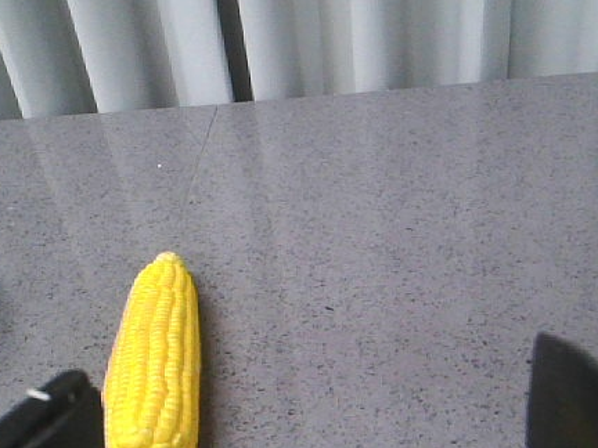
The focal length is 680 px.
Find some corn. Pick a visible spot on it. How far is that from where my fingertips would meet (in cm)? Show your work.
Where the fingertips would meet: pixel (324, 414), depth ≈ 11.7 cm
Corn: pixel (155, 375), depth ≈ 34.3 cm
Ahead = object depth - fingertip depth = 34.3 - 11.7 = 22.6 cm
Right of the fingertips ≈ -7.9 cm
Down from the fingertips ≈ 4.2 cm
Total distance = √(ahead² + right² + down²) = √(22.6² + (-7.9)² + 4.2²) = 24.3 cm
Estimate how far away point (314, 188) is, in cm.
57.7
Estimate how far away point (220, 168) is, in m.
0.63
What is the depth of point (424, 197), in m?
0.55
